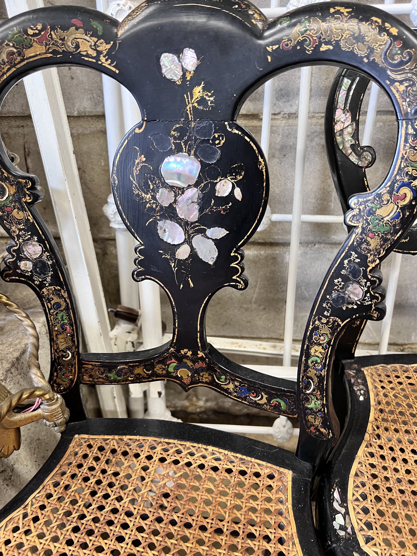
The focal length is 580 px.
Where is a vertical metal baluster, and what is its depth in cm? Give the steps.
Pixel: (296, 212)
Edge pixels: (287, 365), (307, 67)
Size in pixels = sqrt((307 - 287)**2 + (365 - 67)**2) = 299 px
Physical size ~ 42.0 cm
Depth = focal length * physical size / size in pixels = 580 * 42.0 / 299 = 81.5 cm
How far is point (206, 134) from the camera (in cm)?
54.2
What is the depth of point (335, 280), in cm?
55.6
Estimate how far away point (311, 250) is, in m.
0.936
